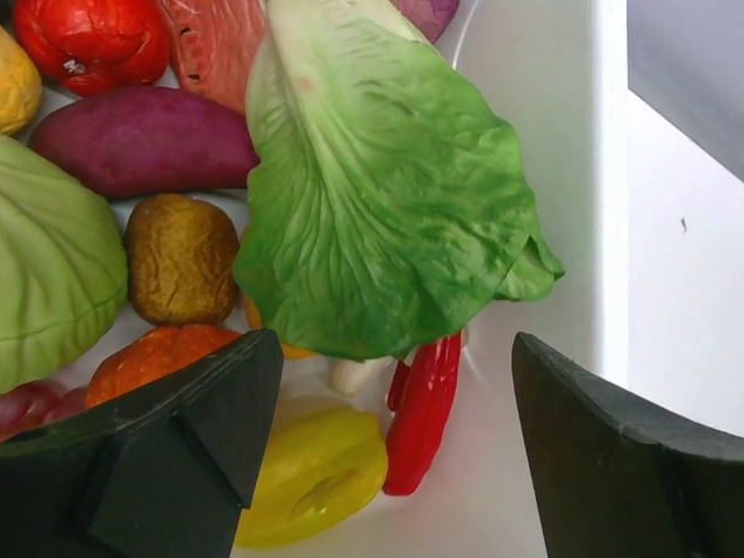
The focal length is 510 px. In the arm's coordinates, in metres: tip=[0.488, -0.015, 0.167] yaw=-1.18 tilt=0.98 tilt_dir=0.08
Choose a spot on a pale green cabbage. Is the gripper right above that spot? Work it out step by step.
Pale green cabbage: pixel (18, 255)
Going straight down, the gripper lands at: (354, 331)
Gap right in the picture: about -0.109 m
Gap up in the picture: about 0.026 m
Picture right, in the arm's axes = (cos(yaw), sin(yaw)) = (cos(-1.18), sin(-1.18)) = (0.381, -0.925)
Picture up, in the arm's axes = (-sin(yaw), cos(yaw)) = (0.925, 0.381)
Move = gap right * picture right + gap up * picture up = -0.109 * (0.381, -0.925) + 0.026 * (0.925, 0.381) = (-0.017, 0.111) m
New position = tip + move = (0.488, -0.015) + (-0.017, 0.111) = (0.471, 0.096) m
Distance to move = sqrt((-0.017)^2 + 0.111^2) = 0.112 m
Lined up (within 0.02 m)? 0.112 >= 0.02, so no
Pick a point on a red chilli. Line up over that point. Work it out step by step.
Red chilli: pixel (426, 401)
Going straight down, the gripper lands at: (354, 331)
Gap right in the picture: about 0.062 m
Gap up in the picture: about -0.044 m
Picture right, in the arm's axes = (cos(yaw), sin(yaw)) = (cos(-1.18), sin(-1.18)) = (0.381, -0.925)
Picture up, in the arm's axes = (-sin(yaw), cos(yaw)) = (0.925, 0.381)
Move = gap right * picture right + gap up * picture up = 0.062 * (0.381, -0.925) + (-0.044) * (0.925, 0.381) = (-0.017, -0.074) m
New position = tip + move = (0.488, -0.015) + (-0.017, -0.074) = (0.471, -0.089) m
Distance to move = sqrt((-0.017)^2 + (-0.074)^2) = 0.076 m
Lined up to begin with (within 0.02 m)? 0.076 >= 0.02, so no
